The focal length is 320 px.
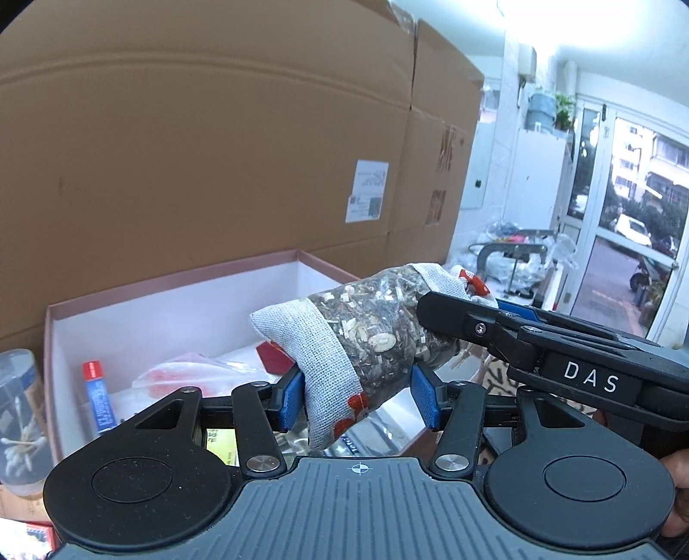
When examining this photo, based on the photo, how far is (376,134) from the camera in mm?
419

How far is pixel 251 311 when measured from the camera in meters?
0.371

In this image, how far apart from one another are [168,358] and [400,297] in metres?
0.279

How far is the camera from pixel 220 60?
220 millimetres

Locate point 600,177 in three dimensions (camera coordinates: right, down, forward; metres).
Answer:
(1.715, -0.815, 1.681)

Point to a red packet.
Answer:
(276,358)

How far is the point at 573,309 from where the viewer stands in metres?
2.113

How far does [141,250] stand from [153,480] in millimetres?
266

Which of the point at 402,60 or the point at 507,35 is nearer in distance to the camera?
the point at 402,60

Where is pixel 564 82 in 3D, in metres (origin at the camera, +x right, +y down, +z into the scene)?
(1.422, -1.439, 1.504)

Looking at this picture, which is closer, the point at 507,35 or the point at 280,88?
the point at 280,88

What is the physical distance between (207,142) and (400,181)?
33.8 cm

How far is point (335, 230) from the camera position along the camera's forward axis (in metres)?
0.439

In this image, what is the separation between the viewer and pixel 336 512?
4.7cm

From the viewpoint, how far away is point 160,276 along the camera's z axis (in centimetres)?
27.1

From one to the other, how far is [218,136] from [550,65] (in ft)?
6.566

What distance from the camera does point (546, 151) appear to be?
99.8 cm

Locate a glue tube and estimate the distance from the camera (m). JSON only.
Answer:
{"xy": [97, 396], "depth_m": 0.188}

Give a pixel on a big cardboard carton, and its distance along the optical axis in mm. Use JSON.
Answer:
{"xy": [215, 151], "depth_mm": 265}

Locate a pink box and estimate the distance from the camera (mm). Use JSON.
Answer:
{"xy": [172, 280], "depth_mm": 281}

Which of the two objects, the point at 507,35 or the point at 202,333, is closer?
the point at 202,333
